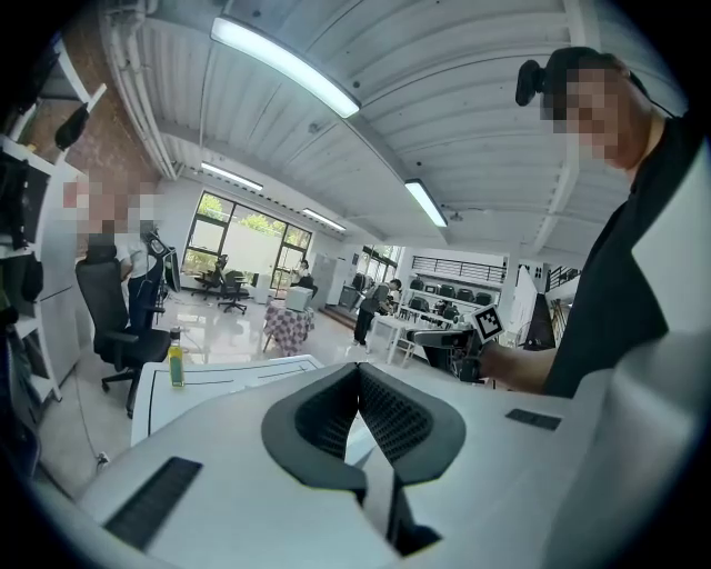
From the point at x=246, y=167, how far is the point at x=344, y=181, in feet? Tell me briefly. 5.9 feet
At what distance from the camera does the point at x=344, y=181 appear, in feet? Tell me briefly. Close to 9.1 feet.
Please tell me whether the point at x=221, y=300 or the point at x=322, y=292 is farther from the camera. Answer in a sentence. It's the point at x=322, y=292.
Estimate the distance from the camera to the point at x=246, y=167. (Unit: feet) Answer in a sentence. That's 7.4 feet.
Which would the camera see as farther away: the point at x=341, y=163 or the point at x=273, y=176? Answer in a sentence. The point at x=273, y=176 is the more distant one.
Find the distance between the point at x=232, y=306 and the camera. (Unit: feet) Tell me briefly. Roughly 10.7 feet from the viewpoint.
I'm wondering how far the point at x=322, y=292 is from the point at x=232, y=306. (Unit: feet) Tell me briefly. Somewhere around 10.1 feet.
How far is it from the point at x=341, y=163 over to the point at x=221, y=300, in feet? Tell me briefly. Looks like 13.7 feet.
